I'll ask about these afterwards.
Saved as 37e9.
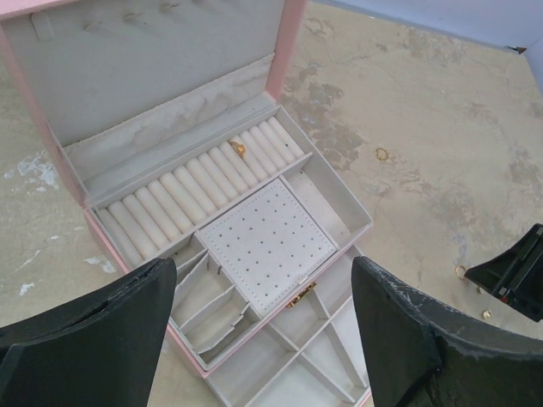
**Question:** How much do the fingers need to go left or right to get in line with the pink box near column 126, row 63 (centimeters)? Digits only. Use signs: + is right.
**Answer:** -9.8

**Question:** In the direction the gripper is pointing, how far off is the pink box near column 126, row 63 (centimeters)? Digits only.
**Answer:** 15.8

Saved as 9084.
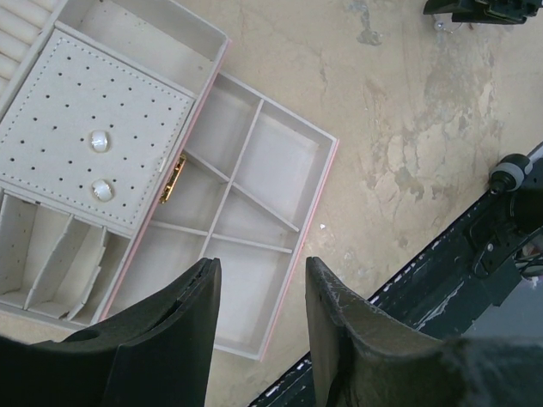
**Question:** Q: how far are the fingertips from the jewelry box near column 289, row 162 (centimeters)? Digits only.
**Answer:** 23.0

